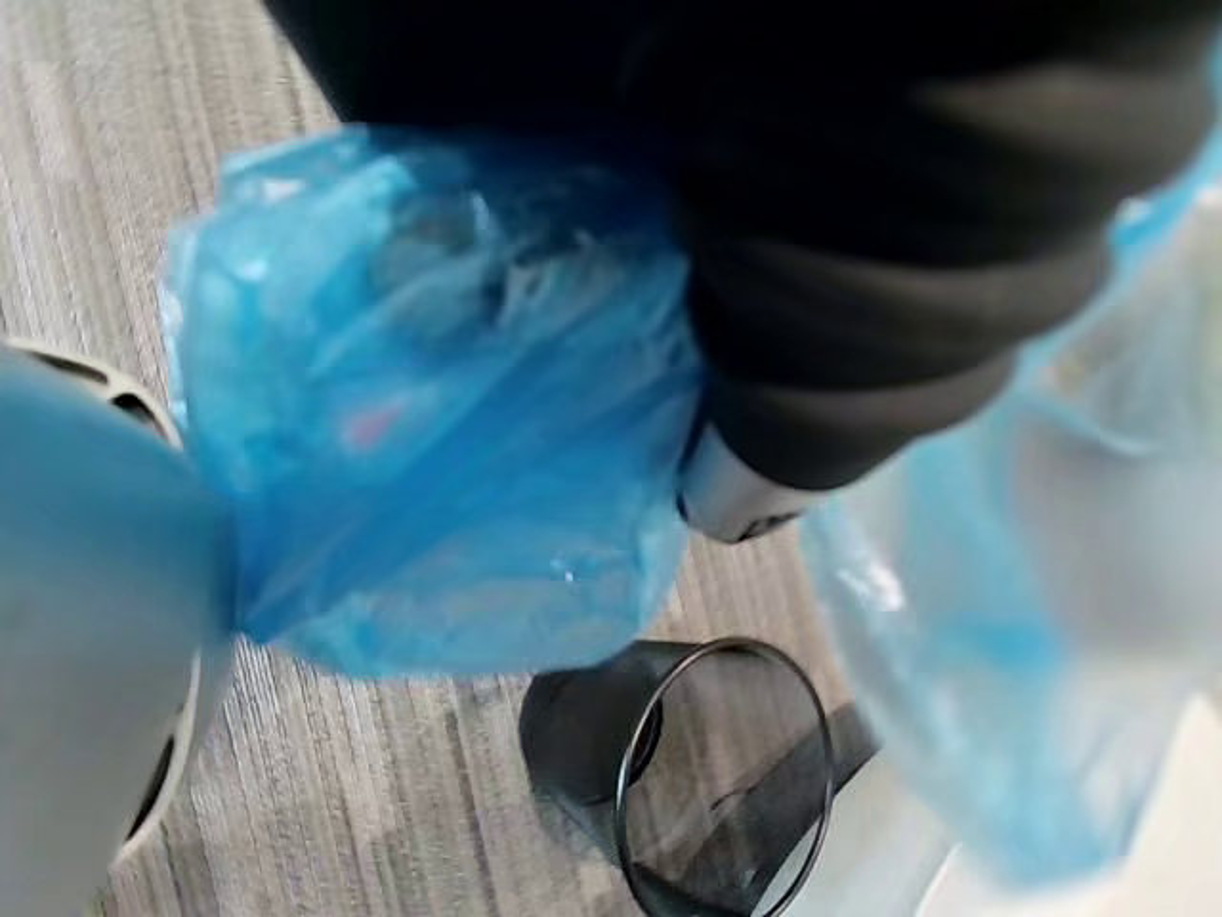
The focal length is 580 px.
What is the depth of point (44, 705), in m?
0.10
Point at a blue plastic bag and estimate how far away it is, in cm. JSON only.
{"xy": [434, 352], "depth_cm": 9.6}
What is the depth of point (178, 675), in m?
0.12
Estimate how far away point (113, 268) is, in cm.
48.6
